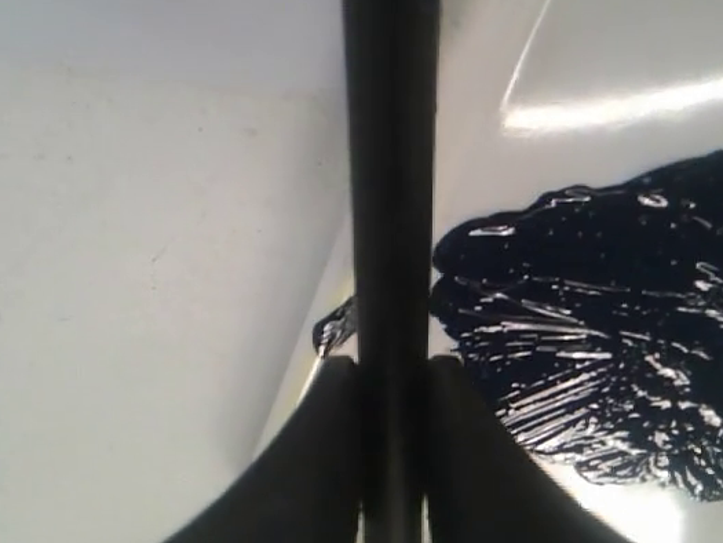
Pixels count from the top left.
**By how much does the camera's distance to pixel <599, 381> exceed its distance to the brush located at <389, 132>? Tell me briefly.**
Something like 0.084m.

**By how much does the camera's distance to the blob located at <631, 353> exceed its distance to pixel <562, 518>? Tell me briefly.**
Something like 0.092m.

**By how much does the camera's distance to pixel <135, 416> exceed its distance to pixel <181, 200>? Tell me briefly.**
Something like 0.058m.

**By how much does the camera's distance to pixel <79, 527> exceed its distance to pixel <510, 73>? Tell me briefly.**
Something like 0.138m.

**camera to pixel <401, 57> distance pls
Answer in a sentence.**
That's 0.084m.

